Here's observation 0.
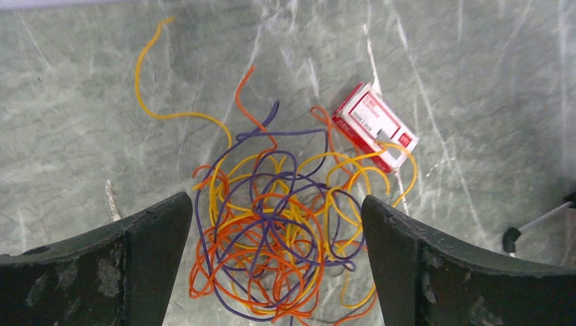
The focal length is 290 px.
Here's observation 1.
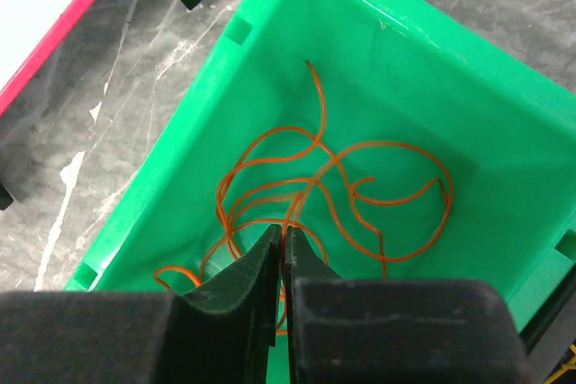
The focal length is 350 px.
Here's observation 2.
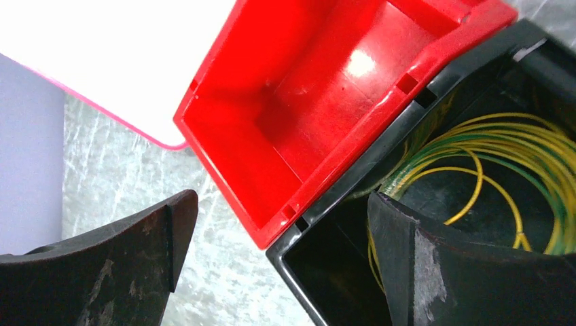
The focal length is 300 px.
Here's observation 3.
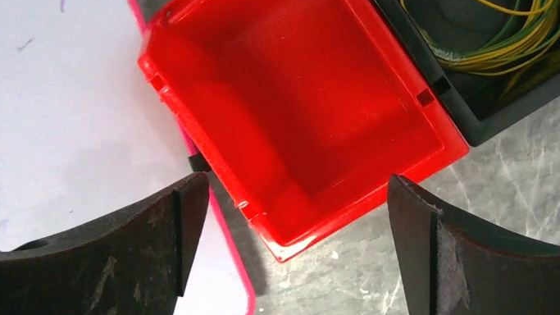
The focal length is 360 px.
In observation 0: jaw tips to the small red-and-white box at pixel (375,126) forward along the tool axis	9.3cm.
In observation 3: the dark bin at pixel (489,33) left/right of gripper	Right.
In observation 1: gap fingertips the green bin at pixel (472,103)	8.6cm.
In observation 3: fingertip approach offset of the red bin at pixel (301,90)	11.3cm.
